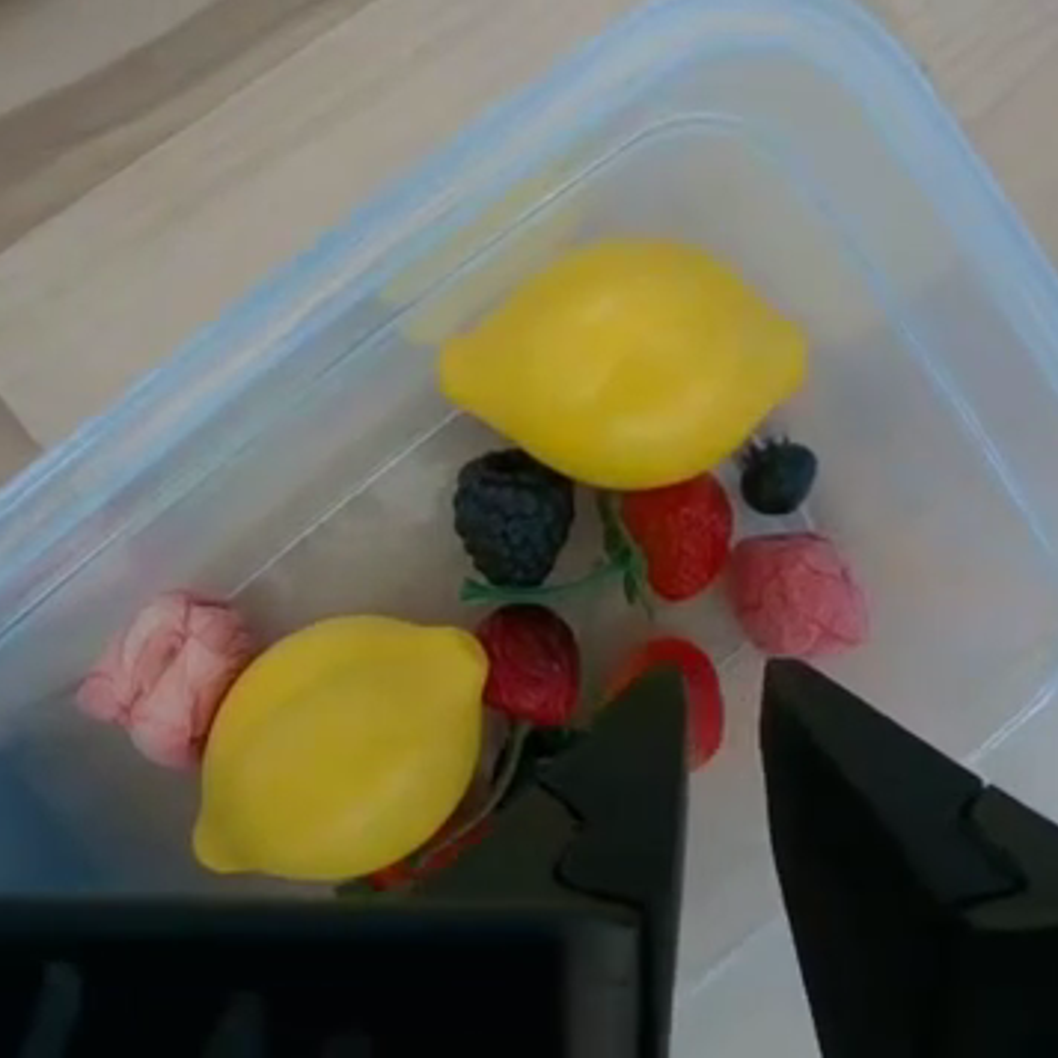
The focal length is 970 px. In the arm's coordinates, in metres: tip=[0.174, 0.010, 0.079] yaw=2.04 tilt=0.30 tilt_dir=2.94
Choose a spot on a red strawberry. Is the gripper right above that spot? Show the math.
Red strawberry: pixel (530, 690)
Spot straight below the gripper: (580, 581)
Error right in the image ≈ -0.012 m
Error up in the image ≈ -0.019 m
Image right, in the arm's axes = (cos(yaw), sin(yaw)) = (cos(2.04), sin(2.04)) = (-0.452, 0.892)
Image up, in the arm's axes = (-sin(yaw), cos(yaw)) = (-0.892, -0.452)
Move = error right · image right + error up · image up = -0.012 · (-0.452, 0.892) + (-0.019) · (-0.892, -0.452) = (0.022, -0.002) m
Goal = tip + move = (0.174, 0.010) + (0.022, -0.002) = (0.196, 0.008) m
Length of the move = √(0.022² + (-0.002)²) = 0.022 m
Lined up (within 0.02 m)? 0.022 ≥ 0.02, so no
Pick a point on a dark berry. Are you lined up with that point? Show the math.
Dark berry: pixel (512, 494)
Spot straight below the gripper: (580, 581)
Error right in the image ≈ -0.014 m
Error up in the image ≈ 0.018 m
Image right, in the arm's axes = (cos(yaw), sin(yaw)) = (cos(2.04), sin(2.04)) = (-0.452, 0.892)
Image up, in the arm's axes = (-sin(yaw), cos(yaw)) = (-0.892, -0.452)
Move = error right · image right + error up · image up = -0.014 · (-0.452, 0.892) + 0.018 · (-0.892, -0.452) = (-0.010, -0.021) m
Goal = tip + move = (0.174, 0.010) + (-0.010, -0.021) = (0.164, -0.011) m
Length of the move = √((-0.010)² + (-0.021)²) = 0.023 m
Lined up (within 0.02 m)? 0.023 ≥ 0.02, so no
